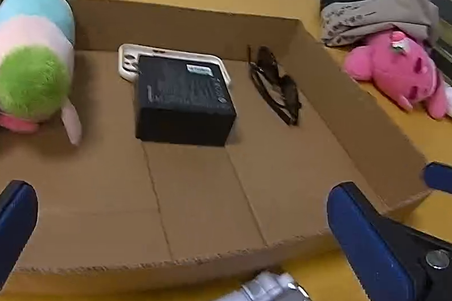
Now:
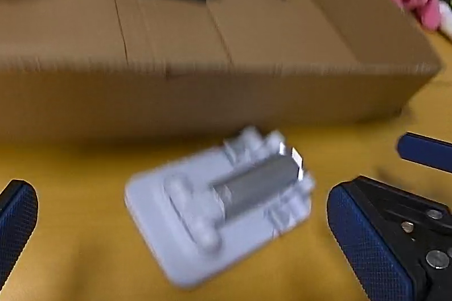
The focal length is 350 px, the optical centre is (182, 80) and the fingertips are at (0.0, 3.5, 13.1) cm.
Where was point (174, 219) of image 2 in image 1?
out of view
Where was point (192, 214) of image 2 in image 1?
out of view
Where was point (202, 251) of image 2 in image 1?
out of view
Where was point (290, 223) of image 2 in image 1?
out of view
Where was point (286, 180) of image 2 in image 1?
out of view
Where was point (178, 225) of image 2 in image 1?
out of view
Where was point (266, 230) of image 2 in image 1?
out of view
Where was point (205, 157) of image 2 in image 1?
[229, 299]
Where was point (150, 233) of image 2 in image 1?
out of view
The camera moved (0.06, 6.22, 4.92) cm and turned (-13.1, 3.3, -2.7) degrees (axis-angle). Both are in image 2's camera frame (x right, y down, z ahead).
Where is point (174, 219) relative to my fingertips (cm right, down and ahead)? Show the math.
In image 1: out of view, so can't triangulate
Estimated depth: about 16.2 cm
Right of the camera: about -0.4 cm
Down from the camera: about 6.8 cm
From the fingertips = (right, down, depth) - fingertips = (-0.4, 6.8, 16.2) - (0.0, 3.5, 13.1) = (-0.4, 3.3, 3.1) cm
Between the fingers? no
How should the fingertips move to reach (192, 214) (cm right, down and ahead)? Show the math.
In image 1: out of view, so can't triangulate
Estimated depth: about 16.2 cm
Right of the camera: about 0.5 cm
Down from the camera: about 6.5 cm
From the fingertips = (right, down, depth) - fingertips = (0.5, 6.5, 16.2) - (0.0, 3.5, 13.1) = (0.5, 3.0, 3.1) cm
Between the fingers? no
